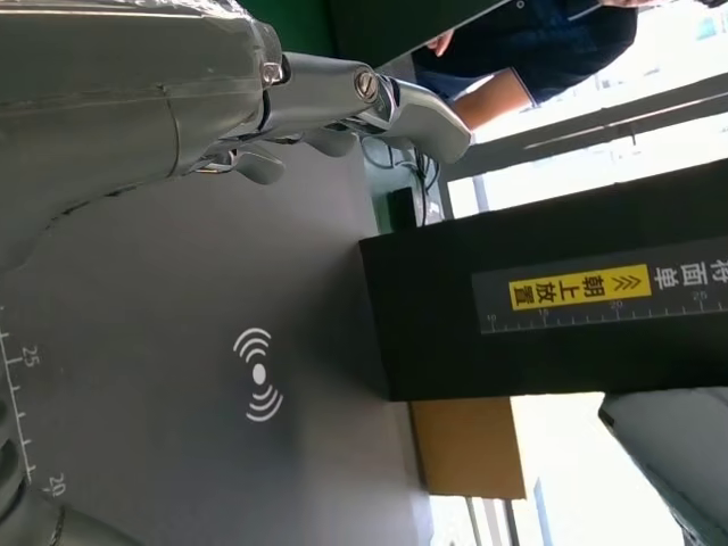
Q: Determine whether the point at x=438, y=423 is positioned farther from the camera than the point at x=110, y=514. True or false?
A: true
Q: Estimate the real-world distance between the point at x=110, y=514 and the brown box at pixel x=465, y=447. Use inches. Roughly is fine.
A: I get 16 inches.
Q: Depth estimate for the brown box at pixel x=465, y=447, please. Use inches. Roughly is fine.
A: Its depth is about 21 inches.
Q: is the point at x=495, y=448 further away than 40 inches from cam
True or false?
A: false
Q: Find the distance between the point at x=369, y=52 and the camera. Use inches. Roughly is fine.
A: Somewhere near 21 inches.
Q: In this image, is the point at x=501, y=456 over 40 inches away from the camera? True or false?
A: false
